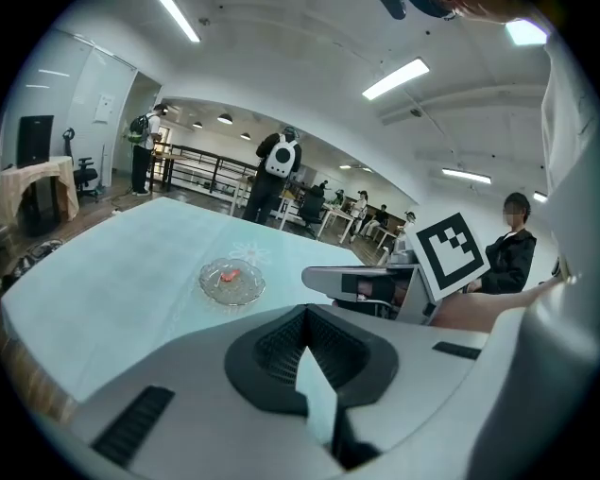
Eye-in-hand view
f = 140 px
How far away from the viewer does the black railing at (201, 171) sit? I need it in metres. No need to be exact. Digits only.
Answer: 3.0
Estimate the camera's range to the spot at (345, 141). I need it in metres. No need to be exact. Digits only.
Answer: 2.8
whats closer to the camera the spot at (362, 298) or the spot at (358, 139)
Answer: spot at (362, 298)
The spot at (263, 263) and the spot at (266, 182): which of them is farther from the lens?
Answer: spot at (266, 182)
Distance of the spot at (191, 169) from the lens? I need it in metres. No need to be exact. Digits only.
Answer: 3.0
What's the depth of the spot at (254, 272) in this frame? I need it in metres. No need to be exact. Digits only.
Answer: 0.4
